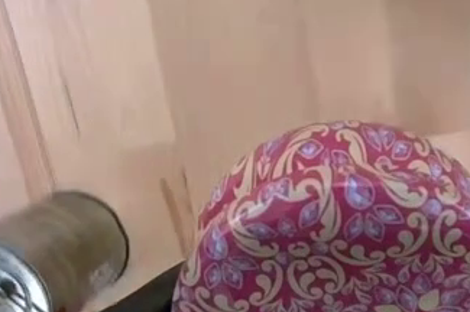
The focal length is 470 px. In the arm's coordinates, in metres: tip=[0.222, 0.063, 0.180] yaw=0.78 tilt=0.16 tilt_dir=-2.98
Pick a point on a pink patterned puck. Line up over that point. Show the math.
Pink patterned puck: pixel (355, 286)
Spot straight below the gripper: (346, 284)
Offset right in the picture ≈ 0.002 m
Offset up in the picture ≈ 0.015 m
Picture right, in the arm's axes = (cos(yaw), sin(yaw)) = (cos(0.78), sin(0.78)) = (0.711, 0.703)
Picture up, in the arm's axes = (-sin(yaw), cos(yaw)) = (-0.703, 0.711)
Move = offset right × picture right + offset up × picture up = 0.002 × (0.711, 0.703) + 0.015 × (-0.703, 0.711) = (-0.009, 0.012) m
Target = tip + move = (0.222, 0.063) + (-0.009, 0.012) = (0.213, 0.075) m
Distance to move = √((-0.009)² + 0.012²) = 0.015 m
Lined up already (within 0.02 m)? 0.015 < 0.02, so yes
